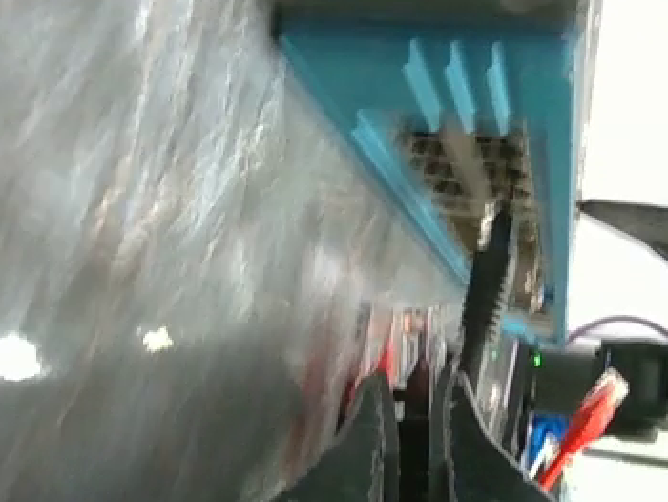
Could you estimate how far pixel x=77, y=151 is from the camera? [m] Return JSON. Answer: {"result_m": 0.073}
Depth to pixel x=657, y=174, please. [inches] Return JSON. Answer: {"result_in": 32.6}
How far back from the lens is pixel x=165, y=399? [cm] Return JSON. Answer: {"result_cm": 9.1}
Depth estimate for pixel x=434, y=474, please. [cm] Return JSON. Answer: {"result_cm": 9.2}
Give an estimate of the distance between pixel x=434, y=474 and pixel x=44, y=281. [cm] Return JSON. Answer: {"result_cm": 5.1}
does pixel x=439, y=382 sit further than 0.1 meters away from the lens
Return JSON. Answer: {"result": true}
